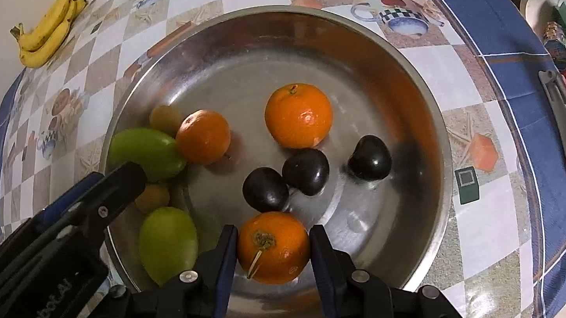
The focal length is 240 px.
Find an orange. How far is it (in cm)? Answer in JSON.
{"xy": [299, 112], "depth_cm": 12.7}
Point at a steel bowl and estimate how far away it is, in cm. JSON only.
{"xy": [227, 64], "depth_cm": 17.8}
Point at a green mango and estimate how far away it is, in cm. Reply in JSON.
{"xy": [149, 147], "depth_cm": 14.6}
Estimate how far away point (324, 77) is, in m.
0.162
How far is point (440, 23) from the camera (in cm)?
15.7
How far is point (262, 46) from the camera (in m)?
0.171
